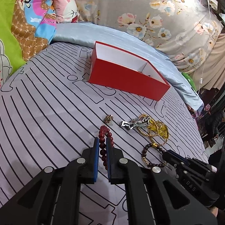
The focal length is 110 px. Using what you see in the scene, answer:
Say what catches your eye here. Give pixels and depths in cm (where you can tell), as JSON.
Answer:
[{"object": "red bracelet", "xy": [102, 152]}, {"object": "red box", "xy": [124, 78], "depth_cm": 24.0}]

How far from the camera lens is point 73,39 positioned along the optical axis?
36.0cm

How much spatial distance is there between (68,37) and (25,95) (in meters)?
0.360

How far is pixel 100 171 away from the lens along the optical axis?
0.429 feet

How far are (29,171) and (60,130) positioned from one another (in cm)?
7.9

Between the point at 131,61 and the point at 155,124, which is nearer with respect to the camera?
the point at 155,124

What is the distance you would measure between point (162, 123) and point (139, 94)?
10.4 cm

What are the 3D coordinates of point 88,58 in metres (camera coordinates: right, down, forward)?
(-0.079, -0.187, 0.329)

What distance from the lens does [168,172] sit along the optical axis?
0.170m

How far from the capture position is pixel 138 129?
0.212 meters

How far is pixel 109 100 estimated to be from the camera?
23.1 centimetres

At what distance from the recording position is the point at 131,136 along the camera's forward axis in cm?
19.5

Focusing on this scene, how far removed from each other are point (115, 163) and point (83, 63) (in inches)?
11.74

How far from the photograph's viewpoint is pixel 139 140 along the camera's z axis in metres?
0.195

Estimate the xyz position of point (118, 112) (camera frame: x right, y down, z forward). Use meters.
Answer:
(0.012, 0.000, 0.218)

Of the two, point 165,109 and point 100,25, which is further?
point 100,25

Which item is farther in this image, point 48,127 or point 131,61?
point 131,61

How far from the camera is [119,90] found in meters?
0.266
